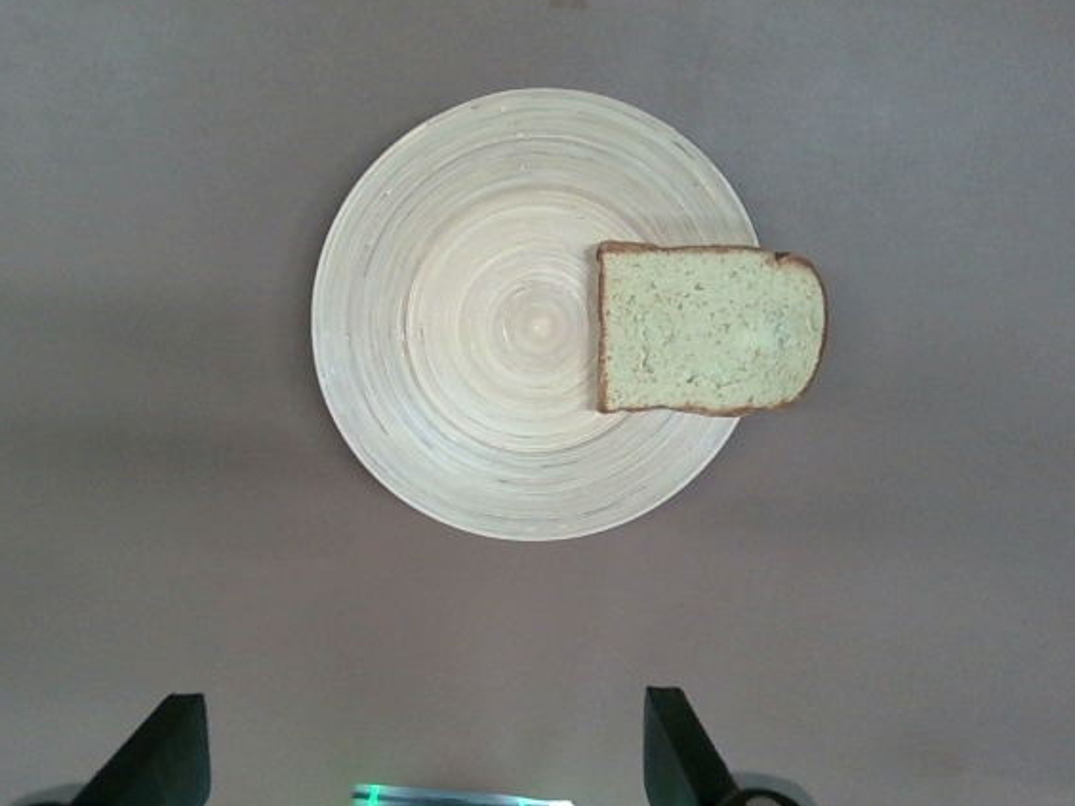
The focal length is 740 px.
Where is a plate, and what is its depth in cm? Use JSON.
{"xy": [456, 284], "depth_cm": 50.9}
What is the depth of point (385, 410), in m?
0.52
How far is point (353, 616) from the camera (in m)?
0.60
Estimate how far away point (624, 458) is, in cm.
53.4
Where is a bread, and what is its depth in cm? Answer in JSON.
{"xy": [713, 330], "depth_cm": 48.0}
